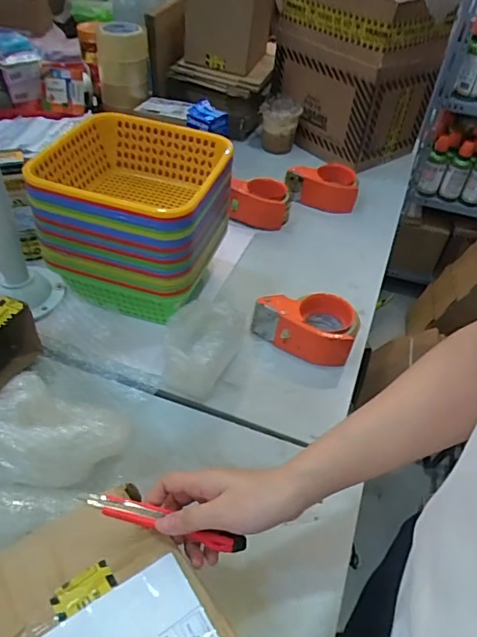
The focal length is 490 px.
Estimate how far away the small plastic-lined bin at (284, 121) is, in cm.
114.6
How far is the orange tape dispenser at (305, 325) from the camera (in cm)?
69.8
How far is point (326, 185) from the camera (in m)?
0.951
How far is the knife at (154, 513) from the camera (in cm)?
41.2
